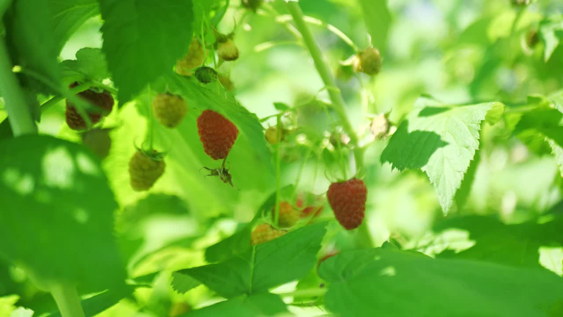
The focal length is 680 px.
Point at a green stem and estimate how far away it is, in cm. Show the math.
Pixel: (277, 174)
Opposite edges: (276, 225), (279, 116)
Apparent size = √((279 - 276)² + (225 - 116)²) = 109 px
True size ≈ 4.8 cm
Distance = focal length × true size / apparent size = 680 × 4.8 / 109 = 29.9 cm
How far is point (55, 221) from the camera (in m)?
0.189
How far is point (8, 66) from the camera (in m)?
0.212
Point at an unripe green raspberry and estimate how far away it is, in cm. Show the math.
Pixel: (191, 58)
Opposite edges: (180, 74), (200, 43)
Apparent size = √((200 - 180)² + (74 - 43)²) = 37 px
True size ≈ 1.5 cm
Distance = focal length × true size / apparent size = 680 × 1.5 / 37 = 27.6 cm
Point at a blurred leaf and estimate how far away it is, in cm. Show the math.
Pixel: (264, 264)
Opposite edges: (205, 284), (323, 236)
Apparent size = √((323 - 205)² + (284 - 236)²) = 127 px
True size ≈ 4.7 cm
Distance = focal length × true size / apparent size = 680 × 4.7 / 127 = 25.2 cm
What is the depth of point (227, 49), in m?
0.293
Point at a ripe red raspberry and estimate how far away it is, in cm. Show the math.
Pixel: (348, 202)
Opposite edges: (346, 180), (351, 230)
Apparent size = √((351 - 346)² + (230 - 180)²) = 50 px
True size ≈ 2.2 cm
Distance = focal length × true size / apparent size = 680 × 2.2 / 50 = 29.9 cm
